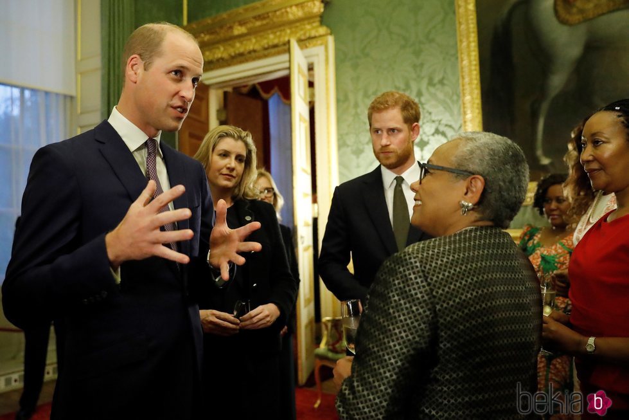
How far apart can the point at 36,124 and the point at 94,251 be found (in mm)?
4428

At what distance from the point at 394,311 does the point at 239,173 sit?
4.85ft

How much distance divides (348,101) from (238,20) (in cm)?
155

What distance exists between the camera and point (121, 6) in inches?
184

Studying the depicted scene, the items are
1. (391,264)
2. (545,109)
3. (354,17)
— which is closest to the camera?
(391,264)

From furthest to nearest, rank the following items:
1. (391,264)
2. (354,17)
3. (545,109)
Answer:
(354,17), (545,109), (391,264)

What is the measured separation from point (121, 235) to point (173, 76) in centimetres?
54

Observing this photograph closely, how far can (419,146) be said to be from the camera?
4227 millimetres

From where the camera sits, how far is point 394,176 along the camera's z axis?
2.16m

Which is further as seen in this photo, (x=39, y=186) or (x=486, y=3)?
(x=486, y=3)

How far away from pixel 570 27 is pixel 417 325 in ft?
11.9

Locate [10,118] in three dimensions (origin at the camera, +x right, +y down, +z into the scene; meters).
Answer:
(-2.95, -0.89, 4.47)

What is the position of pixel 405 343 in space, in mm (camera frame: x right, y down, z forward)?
(189, 278, 964)

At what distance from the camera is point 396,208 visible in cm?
211

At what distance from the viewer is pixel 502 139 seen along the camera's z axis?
1201mm

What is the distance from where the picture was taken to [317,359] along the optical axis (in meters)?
3.73

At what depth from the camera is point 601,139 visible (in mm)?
1597

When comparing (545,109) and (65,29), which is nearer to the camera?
(545,109)

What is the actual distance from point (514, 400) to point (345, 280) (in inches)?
39.1

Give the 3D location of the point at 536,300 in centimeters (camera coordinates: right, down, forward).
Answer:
(54, 22, 113)

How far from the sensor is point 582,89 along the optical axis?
359 cm

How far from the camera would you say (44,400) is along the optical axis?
12.5 ft

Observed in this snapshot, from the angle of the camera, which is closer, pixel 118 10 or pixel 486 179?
pixel 486 179
